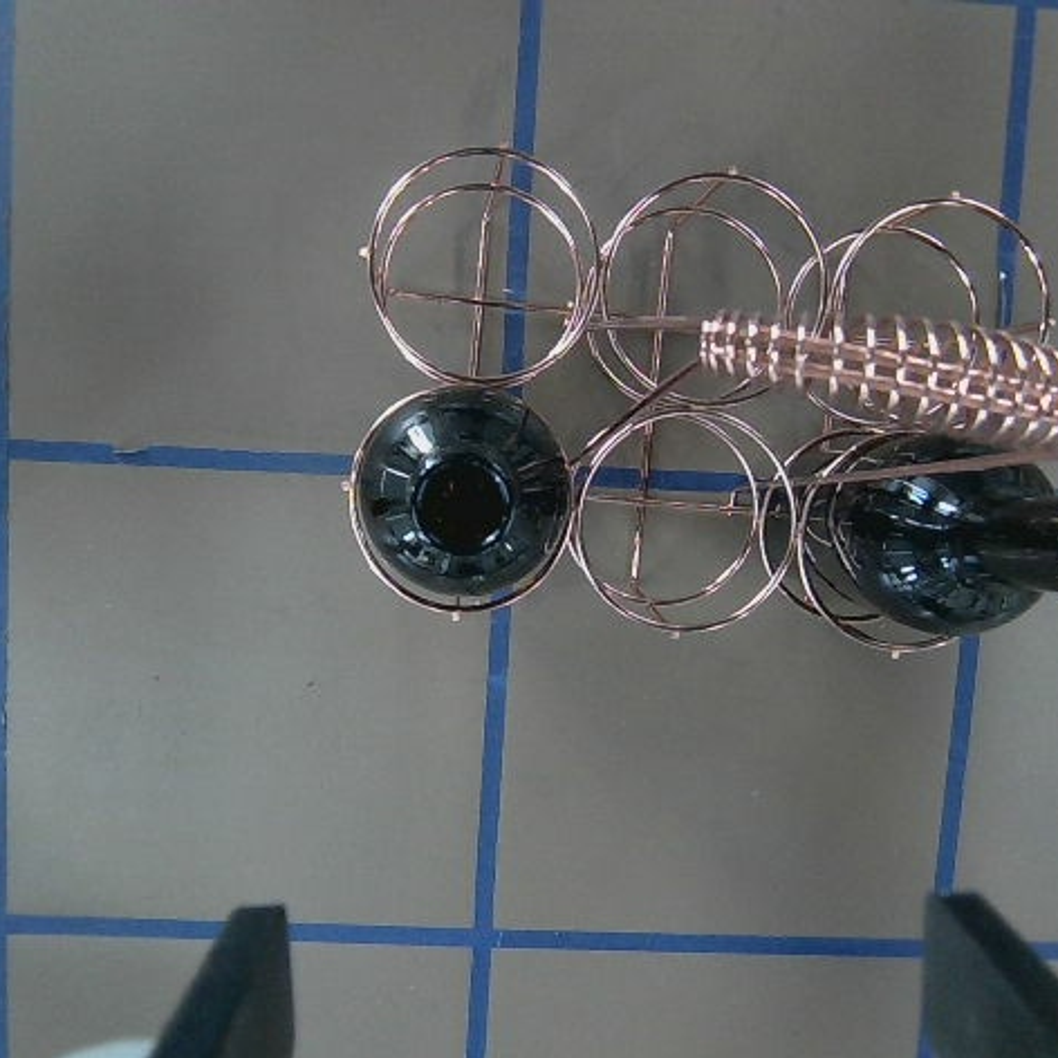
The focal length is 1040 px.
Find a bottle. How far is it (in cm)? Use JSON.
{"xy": [949, 554], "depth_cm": 33.8}
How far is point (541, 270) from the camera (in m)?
0.50
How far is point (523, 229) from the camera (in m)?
0.49
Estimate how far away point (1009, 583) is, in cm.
31.9
